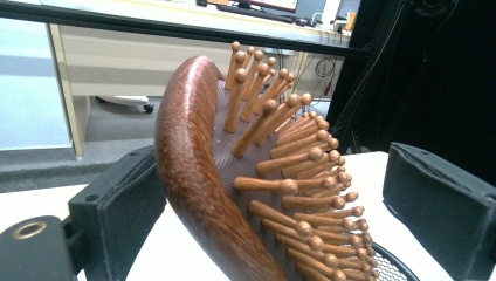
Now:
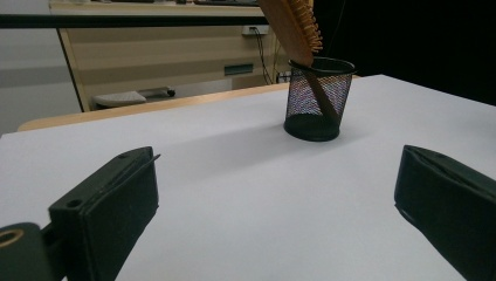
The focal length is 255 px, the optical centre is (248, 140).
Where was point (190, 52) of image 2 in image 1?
hidden
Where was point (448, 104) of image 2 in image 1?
out of view
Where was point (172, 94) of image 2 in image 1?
hidden
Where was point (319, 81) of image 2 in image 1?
out of view
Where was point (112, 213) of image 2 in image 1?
on the gripper
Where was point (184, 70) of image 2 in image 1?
hidden
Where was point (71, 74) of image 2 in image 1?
[57, 69]
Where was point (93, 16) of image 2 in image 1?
[77, 13]
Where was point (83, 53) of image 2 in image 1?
[75, 47]
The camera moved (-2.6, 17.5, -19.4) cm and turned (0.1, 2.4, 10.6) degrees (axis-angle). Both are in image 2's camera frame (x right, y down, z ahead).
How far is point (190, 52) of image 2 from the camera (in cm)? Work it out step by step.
In image 1: hidden, so can't triangulate
Estimated depth: about 144.3 cm
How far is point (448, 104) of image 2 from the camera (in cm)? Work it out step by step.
In image 1: out of view, so can't triangulate
Estimated depth: about 50.9 cm
